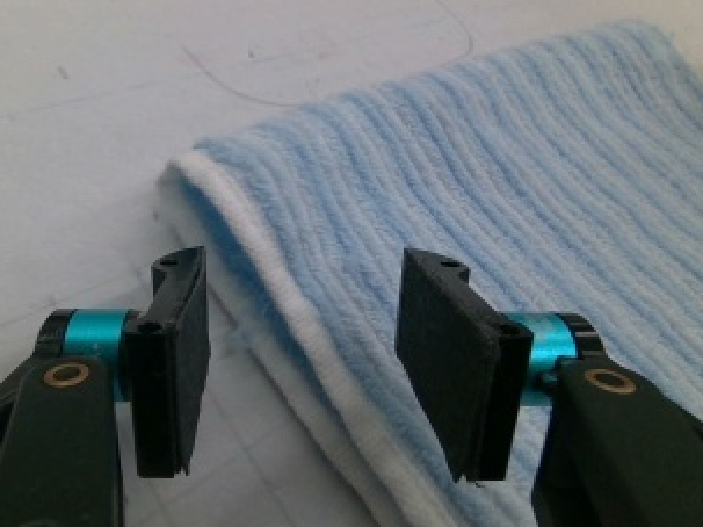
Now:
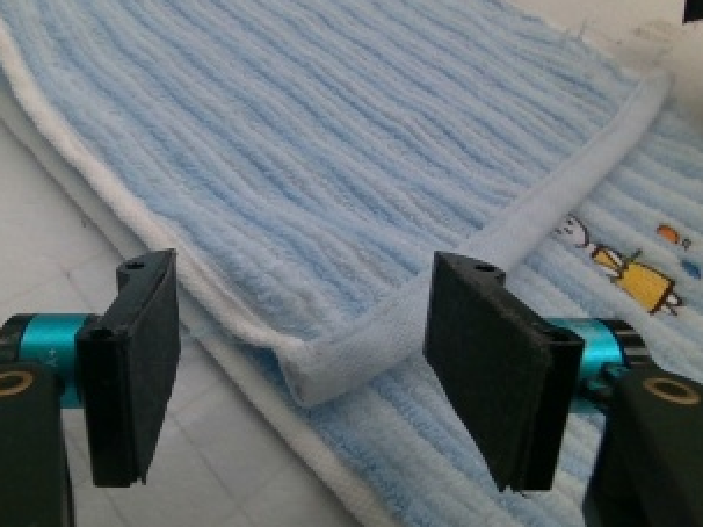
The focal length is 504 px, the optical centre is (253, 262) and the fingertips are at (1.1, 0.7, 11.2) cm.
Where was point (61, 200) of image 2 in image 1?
[134, 188]
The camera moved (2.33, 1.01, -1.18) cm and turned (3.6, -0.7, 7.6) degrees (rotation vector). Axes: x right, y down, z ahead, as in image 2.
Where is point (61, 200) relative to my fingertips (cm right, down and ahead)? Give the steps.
In image 1: (134, 188)
Lens distortion: small
Without the rotation = (134, 188) rotated by (-3.6, 0.7, -7.6) degrees = (135, 236)
Shift in x = 135 - 61 = 74 px
Pixels from centre = 135 - 253 = -118 px
Depth = (focal length * move right - pixels from centre * move ahead) / shift = (504 * 2.33 - (-118) * (-1.18)) / 74 = (1174.32 - 139.24) / 74 = 1035.08 / 74 = 14.0 cm
Right of the camera = (x - centre x) * depth / focal length = (61 - 253) * 14.0 / 504 = -5.3 cm
Down from the camera = (y - centre y) * depth / focal length = (200 - 262) * 14.0 / 504 = -1.7 cm
Offset = (right, down, depth) - fingertips = (-5.3, -1.7, 14.0) - (1.1, 0.7, 11.2) = (-6.4, -2.4, 2.8) cm
Would closing now pinch that exact spot? no
